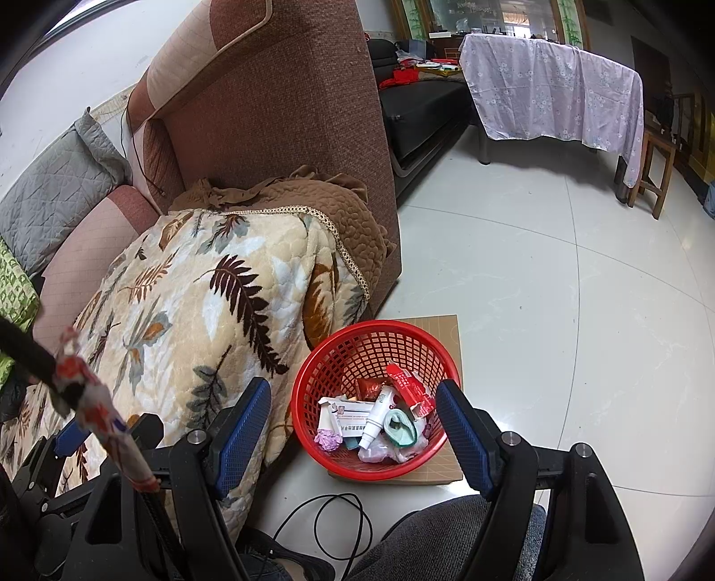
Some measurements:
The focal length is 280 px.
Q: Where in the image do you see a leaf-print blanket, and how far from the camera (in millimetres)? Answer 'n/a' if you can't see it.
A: x=192, y=286, 356 millimetres
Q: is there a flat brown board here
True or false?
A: True.
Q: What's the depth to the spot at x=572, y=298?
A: About 633 millimetres.
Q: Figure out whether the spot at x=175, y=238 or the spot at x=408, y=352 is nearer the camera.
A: The spot at x=408, y=352.
